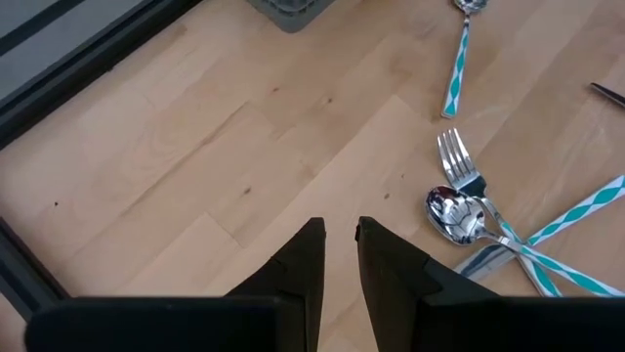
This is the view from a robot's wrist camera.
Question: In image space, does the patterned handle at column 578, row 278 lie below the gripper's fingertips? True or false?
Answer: True

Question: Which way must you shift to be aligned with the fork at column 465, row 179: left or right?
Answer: Right

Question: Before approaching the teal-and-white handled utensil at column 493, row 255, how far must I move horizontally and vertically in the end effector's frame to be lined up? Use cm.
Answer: 13.5 cm to the right; 9.0 cm down

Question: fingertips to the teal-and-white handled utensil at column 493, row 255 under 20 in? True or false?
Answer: True

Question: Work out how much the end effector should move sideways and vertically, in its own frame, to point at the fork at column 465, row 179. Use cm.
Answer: 11.9 cm to the right; 3.7 cm down

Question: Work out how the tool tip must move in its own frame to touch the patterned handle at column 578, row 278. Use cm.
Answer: 19.0 cm to the right; 9.6 cm down; 10.2 cm forward

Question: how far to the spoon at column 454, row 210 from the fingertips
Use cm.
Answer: About 17.0 cm

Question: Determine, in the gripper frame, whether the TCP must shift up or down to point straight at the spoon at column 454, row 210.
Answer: Down

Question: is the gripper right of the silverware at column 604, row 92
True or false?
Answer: False

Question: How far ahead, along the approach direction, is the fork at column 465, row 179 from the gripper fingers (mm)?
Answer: About 159 mm

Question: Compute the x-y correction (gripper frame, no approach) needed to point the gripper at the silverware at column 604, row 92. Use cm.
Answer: 27.5 cm to the right; 3.1 cm up

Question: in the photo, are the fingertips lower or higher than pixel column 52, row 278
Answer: Higher

